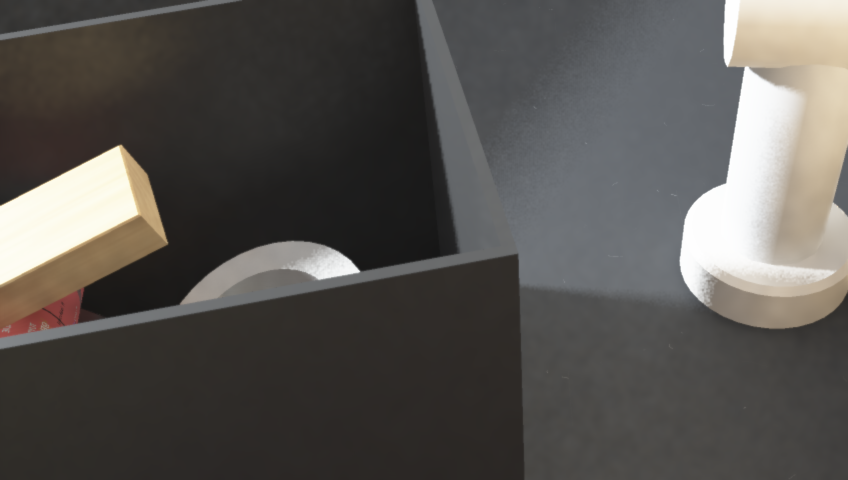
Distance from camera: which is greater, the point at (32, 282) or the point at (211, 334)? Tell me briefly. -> The point at (32, 282) is the farther one.
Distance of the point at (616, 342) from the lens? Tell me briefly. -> Roughly 612 mm.
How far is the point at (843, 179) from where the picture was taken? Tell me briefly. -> It's 694 mm away.
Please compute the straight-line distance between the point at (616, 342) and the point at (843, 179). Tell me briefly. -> I'd say 209 mm.
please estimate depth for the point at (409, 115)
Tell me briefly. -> 560 mm, roughly.
